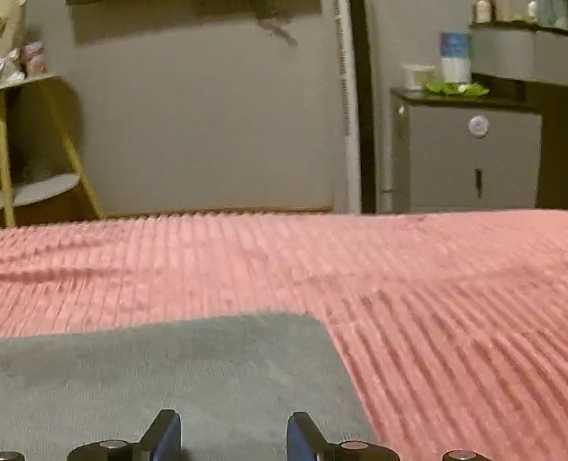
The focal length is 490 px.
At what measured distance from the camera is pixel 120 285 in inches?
14.24

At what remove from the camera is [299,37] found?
172.6cm

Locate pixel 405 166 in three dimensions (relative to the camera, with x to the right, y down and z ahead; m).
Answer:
(0.364, -0.197, 1.452)

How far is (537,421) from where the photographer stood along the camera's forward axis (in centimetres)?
22.3

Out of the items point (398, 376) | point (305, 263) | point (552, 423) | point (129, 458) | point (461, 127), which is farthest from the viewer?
point (461, 127)

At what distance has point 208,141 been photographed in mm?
1868

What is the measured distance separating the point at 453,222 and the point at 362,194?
114.7 centimetres

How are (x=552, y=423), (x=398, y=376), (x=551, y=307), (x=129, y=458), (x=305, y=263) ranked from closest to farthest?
1. (x=129, y=458)
2. (x=552, y=423)
3. (x=398, y=376)
4. (x=551, y=307)
5. (x=305, y=263)

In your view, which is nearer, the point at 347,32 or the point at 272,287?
the point at 272,287

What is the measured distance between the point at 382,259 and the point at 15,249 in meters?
0.353

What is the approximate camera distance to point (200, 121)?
1845 millimetres

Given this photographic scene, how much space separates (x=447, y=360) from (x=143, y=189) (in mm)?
1798

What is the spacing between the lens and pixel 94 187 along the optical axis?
192.2 cm

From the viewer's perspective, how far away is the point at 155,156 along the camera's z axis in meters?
1.892

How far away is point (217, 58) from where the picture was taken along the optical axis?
1.768m

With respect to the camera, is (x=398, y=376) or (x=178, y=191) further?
(x=178, y=191)

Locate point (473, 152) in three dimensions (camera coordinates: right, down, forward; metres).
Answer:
(0.549, -0.241, 1.363)

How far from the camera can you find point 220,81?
70.66 inches

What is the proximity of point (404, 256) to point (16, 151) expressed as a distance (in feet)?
6.067

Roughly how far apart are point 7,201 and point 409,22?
1502mm

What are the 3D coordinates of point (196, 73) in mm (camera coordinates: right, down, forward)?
(-314, -600, 1789)

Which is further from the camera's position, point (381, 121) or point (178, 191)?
point (178, 191)

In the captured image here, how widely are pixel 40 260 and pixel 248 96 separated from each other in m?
1.495
